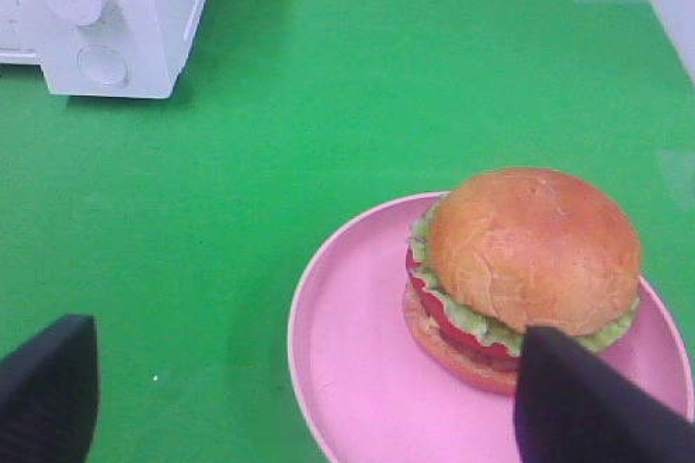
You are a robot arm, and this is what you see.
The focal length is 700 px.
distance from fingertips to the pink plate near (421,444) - 28cm
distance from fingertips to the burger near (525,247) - 25cm
